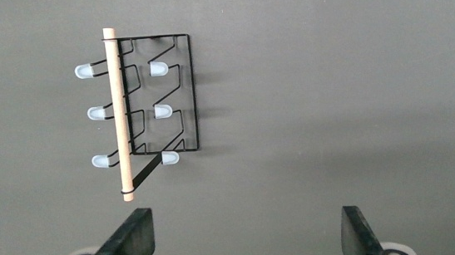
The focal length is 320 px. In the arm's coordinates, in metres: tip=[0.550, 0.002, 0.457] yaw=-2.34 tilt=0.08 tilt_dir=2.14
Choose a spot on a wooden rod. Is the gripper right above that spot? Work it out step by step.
Wooden rod: pixel (111, 45)
Where the gripper would land: (268, 98)
Error right in the image: about -0.194 m
Error up in the image: about 0.099 m
Image right, in the arm's axes = (cos(yaw), sin(yaw)) = (cos(-2.34), sin(-2.34)) = (-0.696, -0.718)
Image up, in the arm's axes = (-sin(yaw), cos(yaw)) = (0.718, -0.696)
Move = error right * image right + error up * image up = -0.194 * (-0.696, -0.718) + 0.099 * (0.718, -0.696) = (0.206, 0.070) m
Target = tip + move = (0.550, 0.002) + (0.206, 0.070) = (0.756, 0.072) m
Length of the move = sqrt(0.206^2 + 0.070^2) = 0.218 m
Lined up (within 0.02 m)? 0.218 >= 0.02, so no
